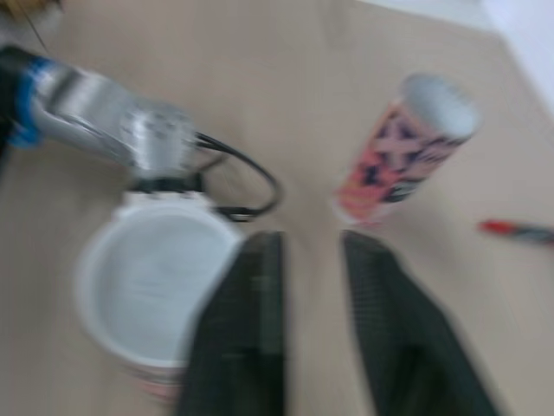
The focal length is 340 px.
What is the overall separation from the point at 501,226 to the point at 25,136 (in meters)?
0.470

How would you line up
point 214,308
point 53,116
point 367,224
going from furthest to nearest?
point 367,224
point 53,116
point 214,308

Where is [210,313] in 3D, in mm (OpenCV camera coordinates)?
(-13, 20, 66)

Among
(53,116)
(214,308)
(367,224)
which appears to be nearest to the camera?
(214,308)

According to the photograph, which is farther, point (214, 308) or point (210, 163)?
point (210, 163)

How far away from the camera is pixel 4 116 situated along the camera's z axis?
0.250 meters

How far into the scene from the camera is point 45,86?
0.795 feet

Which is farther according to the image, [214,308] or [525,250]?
[525,250]

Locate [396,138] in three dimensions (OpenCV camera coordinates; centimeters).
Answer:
(8.9, -5.3, 25.6)

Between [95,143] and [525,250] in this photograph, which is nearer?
[95,143]

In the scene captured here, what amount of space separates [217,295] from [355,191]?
26.8 cm

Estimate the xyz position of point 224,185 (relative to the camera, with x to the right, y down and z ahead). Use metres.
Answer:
(-0.053, -0.023, 0.333)

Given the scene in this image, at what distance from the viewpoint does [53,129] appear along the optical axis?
0.252m

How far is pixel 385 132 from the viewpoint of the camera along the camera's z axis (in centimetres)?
26.3

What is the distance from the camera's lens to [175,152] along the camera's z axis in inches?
9.88

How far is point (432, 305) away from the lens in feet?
0.225

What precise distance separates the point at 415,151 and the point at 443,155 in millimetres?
22

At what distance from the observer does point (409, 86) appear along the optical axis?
25.0 centimetres

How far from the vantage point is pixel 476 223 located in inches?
14.88

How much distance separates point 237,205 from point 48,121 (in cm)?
16.4

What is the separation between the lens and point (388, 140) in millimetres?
264

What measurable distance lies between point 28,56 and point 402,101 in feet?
0.911
